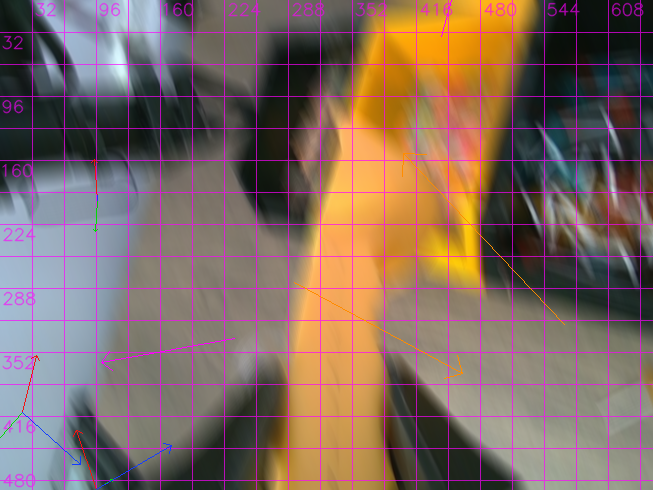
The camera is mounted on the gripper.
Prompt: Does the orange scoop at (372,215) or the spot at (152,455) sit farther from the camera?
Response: the spot at (152,455)

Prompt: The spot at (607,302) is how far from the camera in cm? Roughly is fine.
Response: 22 centimeters

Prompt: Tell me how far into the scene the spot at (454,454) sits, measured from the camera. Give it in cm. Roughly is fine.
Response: 6 centimeters

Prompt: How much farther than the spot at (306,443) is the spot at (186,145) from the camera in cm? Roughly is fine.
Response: 24 centimeters

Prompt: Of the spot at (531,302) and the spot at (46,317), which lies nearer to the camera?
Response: the spot at (531,302)

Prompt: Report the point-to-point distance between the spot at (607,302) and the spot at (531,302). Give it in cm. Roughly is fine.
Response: 6 centimeters

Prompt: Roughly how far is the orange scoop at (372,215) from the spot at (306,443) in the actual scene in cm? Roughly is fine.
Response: 7 centimeters

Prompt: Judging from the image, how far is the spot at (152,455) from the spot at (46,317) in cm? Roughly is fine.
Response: 29 centimeters

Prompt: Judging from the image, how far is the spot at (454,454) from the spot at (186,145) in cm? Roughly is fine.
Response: 31 centimeters

